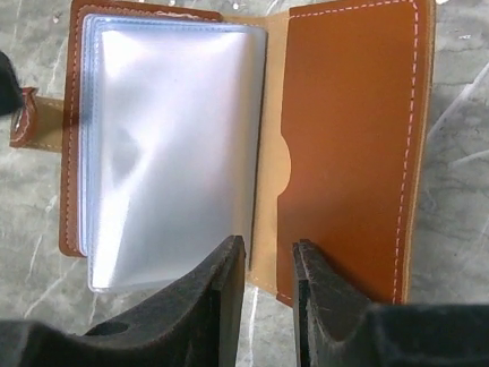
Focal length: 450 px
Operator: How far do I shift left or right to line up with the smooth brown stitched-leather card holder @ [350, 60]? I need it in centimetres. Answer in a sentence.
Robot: The left/right gap between the gripper fingers and the smooth brown stitched-leather card holder @ [350, 60] measures 2.1cm right.
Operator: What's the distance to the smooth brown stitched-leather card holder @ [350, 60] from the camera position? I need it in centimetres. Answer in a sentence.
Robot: Seen from the camera, the smooth brown stitched-leather card holder @ [350, 60] lies at a depth of 12.5cm.
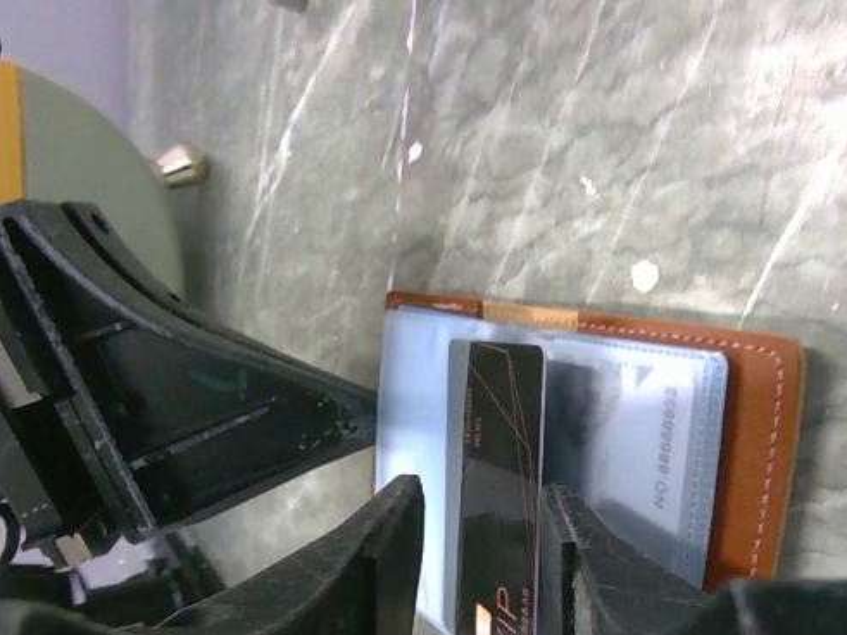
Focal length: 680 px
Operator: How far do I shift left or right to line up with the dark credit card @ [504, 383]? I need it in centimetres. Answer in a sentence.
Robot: The left/right gap between the gripper fingers and the dark credit card @ [504, 383] measures 0.2cm right.
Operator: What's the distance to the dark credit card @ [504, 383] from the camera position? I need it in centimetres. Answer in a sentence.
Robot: Seen from the camera, the dark credit card @ [504, 383] lies at a depth of 16.5cm.
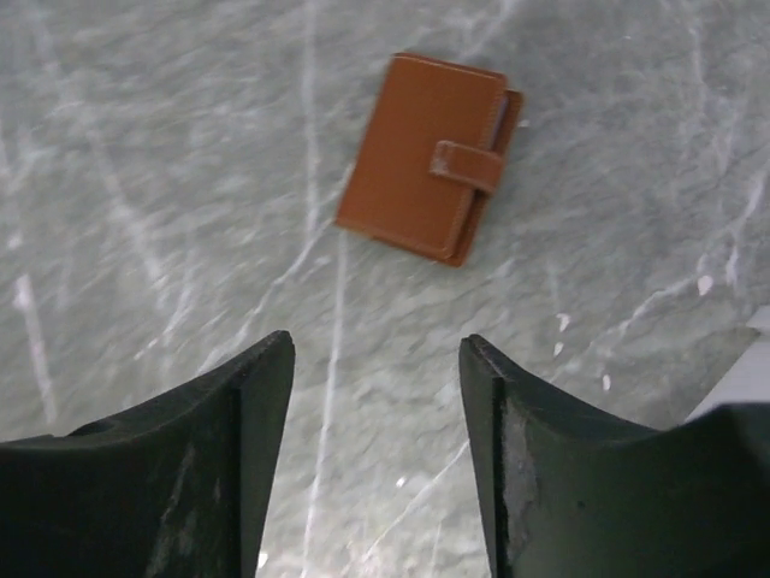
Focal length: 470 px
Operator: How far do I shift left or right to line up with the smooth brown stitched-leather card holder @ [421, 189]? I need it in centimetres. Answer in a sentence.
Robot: The left/right gap between the gripper fingers and the smooth brown stitched-leather card holder measures 1.8cm right.
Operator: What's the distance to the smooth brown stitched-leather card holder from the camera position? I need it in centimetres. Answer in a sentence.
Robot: Seen from the camera, the smooth brown stitched-leather card holder lies at a depth of 25.7cm.
